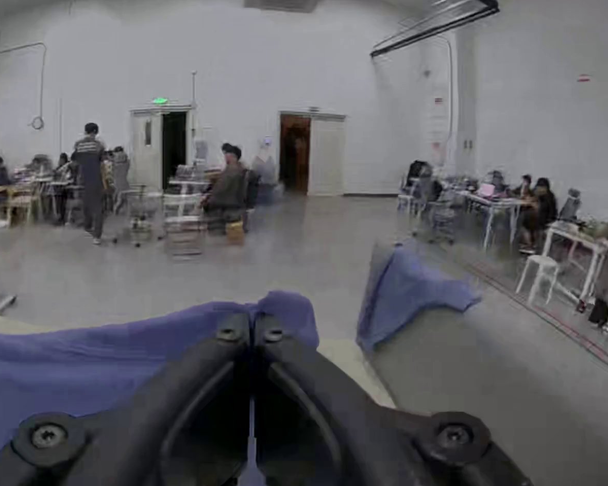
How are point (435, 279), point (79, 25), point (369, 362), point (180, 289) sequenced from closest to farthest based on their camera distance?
point (435, 279), point (369, 362), point (180, 289), point (79, 25)

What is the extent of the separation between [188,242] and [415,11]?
8157mm

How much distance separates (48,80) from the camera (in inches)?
173.68

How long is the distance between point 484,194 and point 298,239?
318.9 cm

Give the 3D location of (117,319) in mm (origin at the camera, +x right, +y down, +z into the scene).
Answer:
(-1422, 658, 1943)

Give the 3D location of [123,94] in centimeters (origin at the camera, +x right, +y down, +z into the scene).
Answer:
(-407.5, -334.0, 519.0)

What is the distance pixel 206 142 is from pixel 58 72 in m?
4.342

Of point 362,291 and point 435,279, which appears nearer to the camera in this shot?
point 435,279

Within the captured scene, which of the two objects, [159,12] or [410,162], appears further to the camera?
[410,162]

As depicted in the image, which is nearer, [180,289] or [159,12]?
[180,289]

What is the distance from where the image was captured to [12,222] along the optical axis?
3291mm

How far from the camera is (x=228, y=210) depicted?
4050 mm

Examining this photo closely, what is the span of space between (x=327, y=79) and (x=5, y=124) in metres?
8.655

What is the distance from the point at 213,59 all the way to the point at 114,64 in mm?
2413

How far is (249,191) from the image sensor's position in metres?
4.178

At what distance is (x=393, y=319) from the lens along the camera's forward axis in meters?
0.959

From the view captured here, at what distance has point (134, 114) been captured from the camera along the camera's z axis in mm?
5454

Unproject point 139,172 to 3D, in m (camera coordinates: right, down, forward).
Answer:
(-3.830, -1.595, 5.941)

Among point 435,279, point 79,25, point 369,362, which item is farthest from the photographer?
point 79,25

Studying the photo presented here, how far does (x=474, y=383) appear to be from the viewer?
24.27 inches

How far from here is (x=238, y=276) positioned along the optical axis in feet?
9.901

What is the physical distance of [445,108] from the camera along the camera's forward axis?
641.4 centimetres

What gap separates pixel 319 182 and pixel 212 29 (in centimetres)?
456.3
